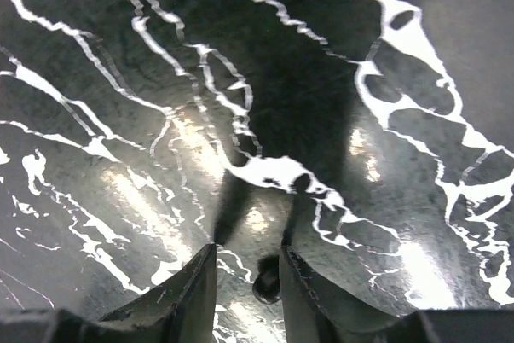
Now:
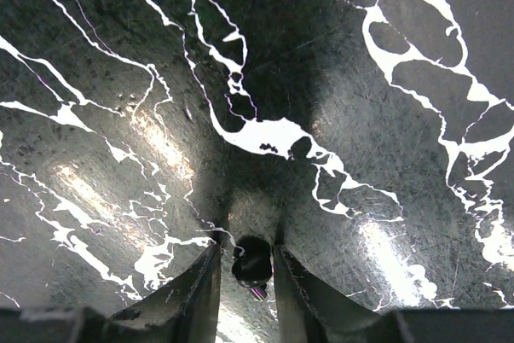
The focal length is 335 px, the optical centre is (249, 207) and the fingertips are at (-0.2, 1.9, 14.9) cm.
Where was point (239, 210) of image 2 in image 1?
[245, 236]
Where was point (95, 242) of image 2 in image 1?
[118, 255]
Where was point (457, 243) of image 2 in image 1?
[461, 281]
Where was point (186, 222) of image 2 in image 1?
[197, 243]
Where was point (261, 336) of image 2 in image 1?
out of view
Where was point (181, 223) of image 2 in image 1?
[193, 244]
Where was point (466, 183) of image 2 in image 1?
[468, 224]
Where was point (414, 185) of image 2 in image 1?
[413, 223]
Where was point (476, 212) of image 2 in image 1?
[479, 252]
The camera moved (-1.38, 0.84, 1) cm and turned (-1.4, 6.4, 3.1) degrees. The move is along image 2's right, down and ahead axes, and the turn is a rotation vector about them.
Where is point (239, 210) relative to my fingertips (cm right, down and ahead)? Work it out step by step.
In image 1: (245, 236)
Lens distortion: small
Corrected for the turn = (245, 236) rotated by (1.4, -6.4, -3.1) degrees = (209, 229)
Disparity in x = 209 - 239 = -30 px
Pixels from centre = 209 - 249 = -40 px
Depth = (focal length * move right - pixels from centre * move ahead) / disparity = (335 * (-1.38) - (-40) * 1) / (-30) = (-462.3 - (-40)) / (-30) = -422.3 / (-30) = 14.1 cm
Right of the camera = (x - centre x) * depth / focal length = (239 - 249) * 14.1 / 335 = -0.4 cm
Down from the camera = (y - centre y) * depth / focal length = (210 - 207) * 14.1 / 335 = 0.1 cm
Offset = (right, down, depth) - fingertips = (-0.4, 0.1, 14.1) - (-0.2, 1.9, 14.9) = (-0.2, -1.8, -0.8) cm
Between the fingers? maybe
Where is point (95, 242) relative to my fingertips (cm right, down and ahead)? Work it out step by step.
In image 1: (118, 255)
Lens distortion: small
Corrected for the turn = (118, 255) rotated by (1.4, -6.4, -3.1) degrees = (76, 257)
Disparity in x = 76 - 95 = -19 px
Pixels from centre = 76 - 249 = -173 px
Depth = (focal length * move right - pixels from centre * move ahead) / disparity = (335 * (-1.38) - (-173) * 1) / (-19) = (-462.3 - (-173)) / (-19) = -289.3 / (-19) = 15.2 cm
Right of the camera = (x - centre x) * depth / focal length = (95 - 249) * 15.2 / 335 = -7.0 cm
Down from the camera = (y - centre y) * depth / focal length = (242 - 207) * 15.2 / 335 = 1.6 cm
Offset = (right, down, depth) - fingertips = (-7.0, 1.6, 15.2) - (-0.2, 1.9, 14.9) = (-6.8, -0.3, 0.3) cm
Between the fingers? no
